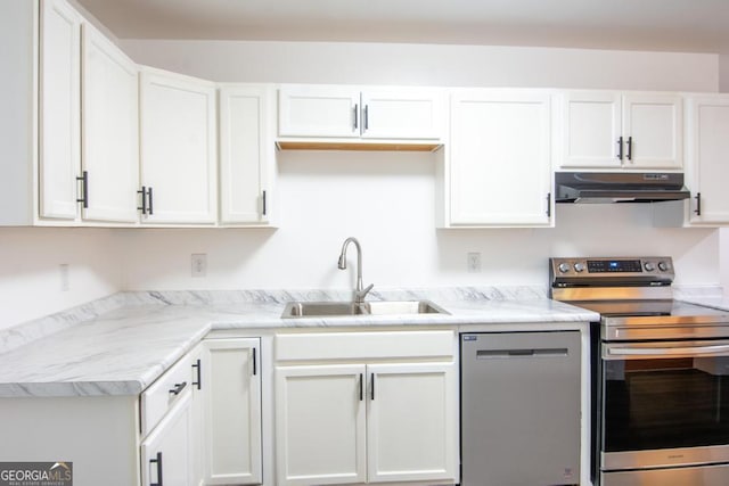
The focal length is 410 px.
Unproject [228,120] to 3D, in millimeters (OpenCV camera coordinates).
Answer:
(-712, -644, 2145)

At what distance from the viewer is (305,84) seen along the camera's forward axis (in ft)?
7.29

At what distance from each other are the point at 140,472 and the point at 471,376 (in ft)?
4.58

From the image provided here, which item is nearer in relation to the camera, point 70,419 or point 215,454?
point 70,419

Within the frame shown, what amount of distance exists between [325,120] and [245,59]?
2.39ft

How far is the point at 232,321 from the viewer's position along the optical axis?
192 cm

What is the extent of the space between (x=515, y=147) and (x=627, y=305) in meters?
1.12

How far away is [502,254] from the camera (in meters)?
2.57

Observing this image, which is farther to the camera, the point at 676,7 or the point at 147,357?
the point at 676,7

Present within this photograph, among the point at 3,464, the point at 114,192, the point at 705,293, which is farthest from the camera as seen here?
the point at 705,293

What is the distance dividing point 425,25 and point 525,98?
0.69 meters

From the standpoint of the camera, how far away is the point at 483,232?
101 inches

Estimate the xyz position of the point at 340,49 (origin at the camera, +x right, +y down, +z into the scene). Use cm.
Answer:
(-15, -117, 248)

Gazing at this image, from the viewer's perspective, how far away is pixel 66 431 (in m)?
1.17

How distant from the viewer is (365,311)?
2348mm

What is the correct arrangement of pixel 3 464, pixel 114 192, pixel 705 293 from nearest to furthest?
pixel 3 464, pixel 114 192, pixel 705 293

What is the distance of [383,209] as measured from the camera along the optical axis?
251 cm

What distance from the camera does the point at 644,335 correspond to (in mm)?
1938

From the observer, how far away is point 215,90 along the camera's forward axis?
2.15m

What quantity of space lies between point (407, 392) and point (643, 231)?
6.13ft

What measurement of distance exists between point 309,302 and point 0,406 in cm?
147

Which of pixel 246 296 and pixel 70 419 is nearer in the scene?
pixel 70 419

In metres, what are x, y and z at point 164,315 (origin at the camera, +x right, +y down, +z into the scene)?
(-1.02, 0.37, 2.10)
